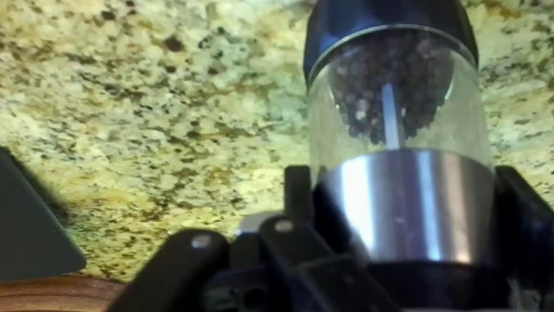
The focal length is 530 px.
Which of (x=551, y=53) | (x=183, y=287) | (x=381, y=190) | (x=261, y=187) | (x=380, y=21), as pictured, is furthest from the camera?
(x=261, y=187)

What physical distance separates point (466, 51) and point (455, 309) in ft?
0.272

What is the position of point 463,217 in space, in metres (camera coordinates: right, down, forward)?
(0.045, 0.015, 0.125)

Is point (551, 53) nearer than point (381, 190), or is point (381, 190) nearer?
point (381, 190)

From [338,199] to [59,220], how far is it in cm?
26.3

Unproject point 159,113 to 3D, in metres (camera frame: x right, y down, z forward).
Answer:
(-0.056, -0.020, 0.255)

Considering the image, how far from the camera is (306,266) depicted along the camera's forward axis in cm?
10.1

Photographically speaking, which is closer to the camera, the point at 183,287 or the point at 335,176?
the point at 183,287

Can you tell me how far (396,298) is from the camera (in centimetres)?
11.5

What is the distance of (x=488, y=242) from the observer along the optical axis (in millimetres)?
126

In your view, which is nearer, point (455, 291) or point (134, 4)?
point (455, 291)

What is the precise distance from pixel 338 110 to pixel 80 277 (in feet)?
1.123

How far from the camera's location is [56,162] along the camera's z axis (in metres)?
0.290

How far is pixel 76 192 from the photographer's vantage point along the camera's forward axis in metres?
0.317

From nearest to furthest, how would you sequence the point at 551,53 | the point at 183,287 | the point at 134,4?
the point at 183,287
the point at 134,4
the point at 551,53

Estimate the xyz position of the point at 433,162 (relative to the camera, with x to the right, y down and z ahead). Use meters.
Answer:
(0.040, 0.002, 0.131)

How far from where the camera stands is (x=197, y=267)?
0.353ft

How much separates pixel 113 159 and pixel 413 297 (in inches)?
8.39

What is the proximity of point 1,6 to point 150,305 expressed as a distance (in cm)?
15.5

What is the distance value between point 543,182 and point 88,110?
264mm

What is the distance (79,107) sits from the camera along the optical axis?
0.252 m

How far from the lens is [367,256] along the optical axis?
0.123 metres

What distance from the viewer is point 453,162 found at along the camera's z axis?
13.3 cm
